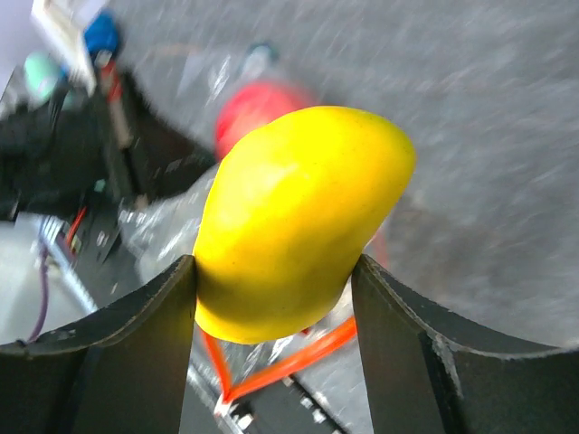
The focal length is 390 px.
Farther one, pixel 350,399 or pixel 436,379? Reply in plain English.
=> Pixel 350,399.
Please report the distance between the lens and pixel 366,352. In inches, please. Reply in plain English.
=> Somewhere near 4.7 inches.
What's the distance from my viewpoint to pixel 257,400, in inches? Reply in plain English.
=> It's roughly 11.7 inches from the lens.
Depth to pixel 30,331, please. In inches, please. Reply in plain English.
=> The depth is 18.6 inches.
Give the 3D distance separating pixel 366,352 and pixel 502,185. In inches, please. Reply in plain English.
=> About 6.5 inches apart.
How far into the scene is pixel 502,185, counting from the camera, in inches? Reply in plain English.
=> Somewhere near 9.2 inches.
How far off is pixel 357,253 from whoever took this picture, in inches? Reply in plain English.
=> Maybe 5.1 inches.
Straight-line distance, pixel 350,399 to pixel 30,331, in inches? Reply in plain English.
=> roughly 16.5 inches
